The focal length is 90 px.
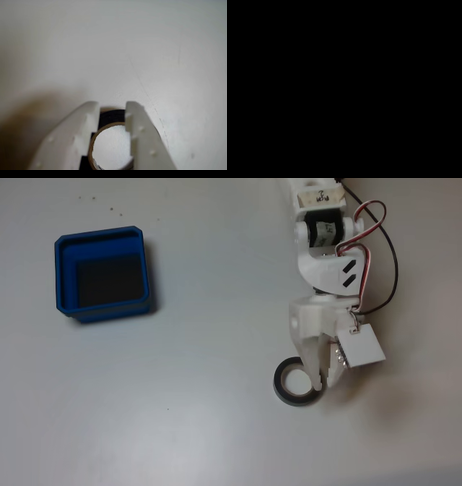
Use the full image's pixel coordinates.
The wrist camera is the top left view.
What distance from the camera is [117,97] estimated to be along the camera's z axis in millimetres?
152

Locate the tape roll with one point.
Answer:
[111, 116]

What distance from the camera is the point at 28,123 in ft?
0.444

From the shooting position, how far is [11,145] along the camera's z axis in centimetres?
13.0

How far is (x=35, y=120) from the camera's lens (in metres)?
0.136
